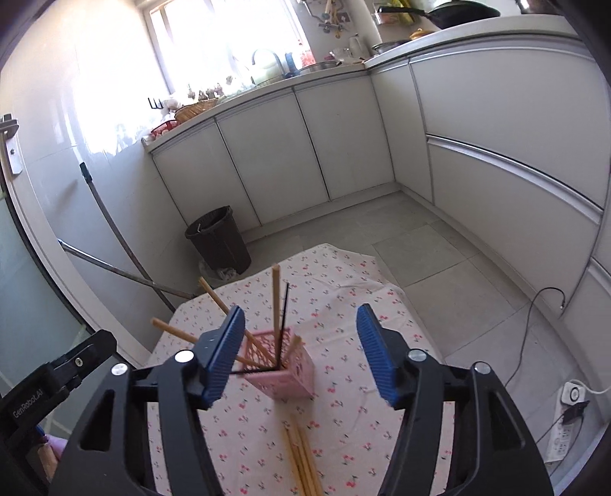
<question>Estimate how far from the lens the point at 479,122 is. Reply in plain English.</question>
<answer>The depth of the point at 479,122 is 44.2 centimetres.</answer>
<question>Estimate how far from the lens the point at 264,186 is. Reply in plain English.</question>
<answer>The depth of the point at 264,186 is 117.3 centimetres.</answer>
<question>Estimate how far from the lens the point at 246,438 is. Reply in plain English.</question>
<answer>The depth of the point at 246,438 is 27.0 centimetres.</answer>
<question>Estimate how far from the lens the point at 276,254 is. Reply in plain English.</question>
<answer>The depth of the point at 276,254 is 118.2 centimetres.</answer>
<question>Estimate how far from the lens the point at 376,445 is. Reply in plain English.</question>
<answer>The depth of the point at 376,445 is 21.5 centimetres.</answer>
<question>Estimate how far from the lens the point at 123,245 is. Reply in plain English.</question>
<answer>The depth of the point at 123,245 is 59.5 centimetres.</answer>
